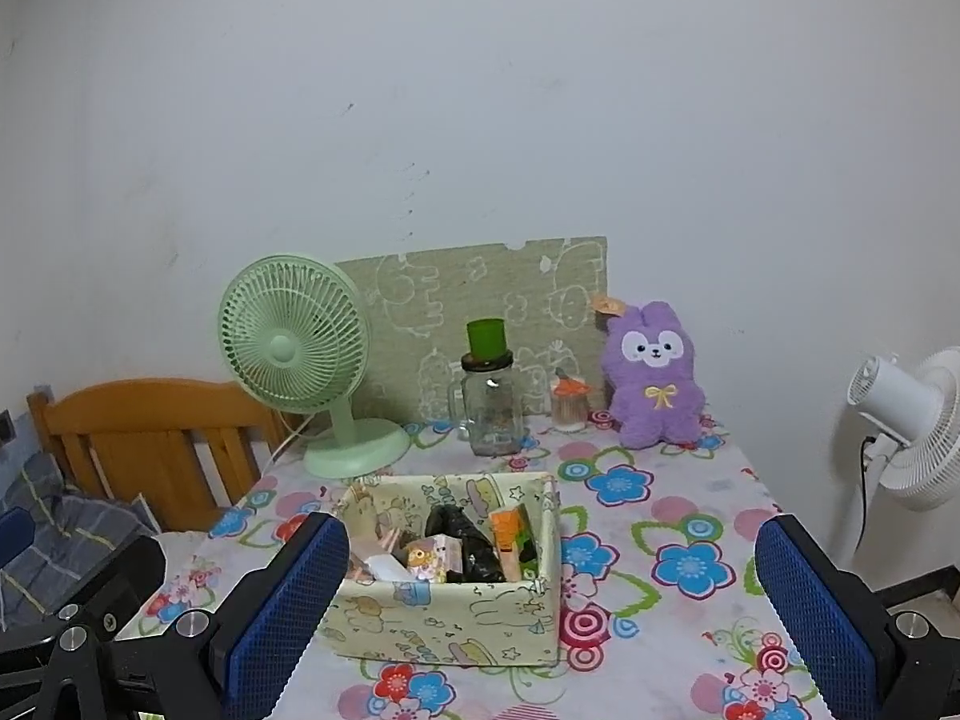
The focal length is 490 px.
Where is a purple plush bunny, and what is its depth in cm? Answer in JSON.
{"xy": [654, 375], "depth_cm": 67.2}
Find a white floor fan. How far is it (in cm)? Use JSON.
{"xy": [926, 430], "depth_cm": 61.9}
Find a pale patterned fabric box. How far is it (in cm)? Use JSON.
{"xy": [447, 617], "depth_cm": 31.7}
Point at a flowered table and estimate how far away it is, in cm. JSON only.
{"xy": [634, 637], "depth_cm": 36.3}
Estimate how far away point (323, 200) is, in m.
0.697
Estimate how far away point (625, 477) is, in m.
0.606
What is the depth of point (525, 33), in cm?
61.6
